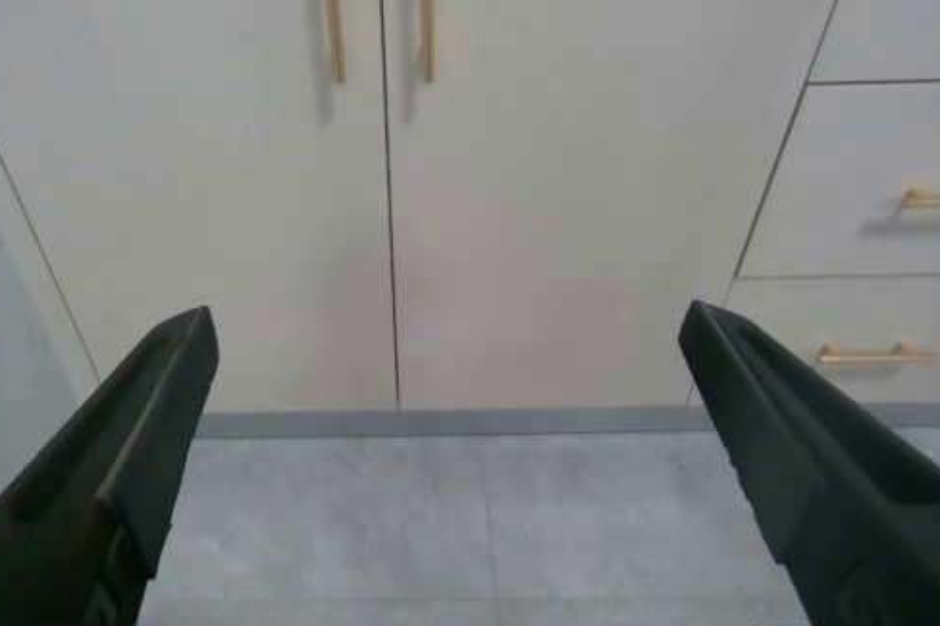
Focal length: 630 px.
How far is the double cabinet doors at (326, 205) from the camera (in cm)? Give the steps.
Actual span ≈ 82.1 cm
Opposite edges: (26, 205), (756, 205)
Apparent span = 756 − 26 = 730 px
Distance from the camera = focal length × actual span ÷ apparent span = 630 × 82.1 ÷ 730 = 70.9 cm
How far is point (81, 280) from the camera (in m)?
0.755
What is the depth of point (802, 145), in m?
0.664
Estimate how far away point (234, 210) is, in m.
0.700
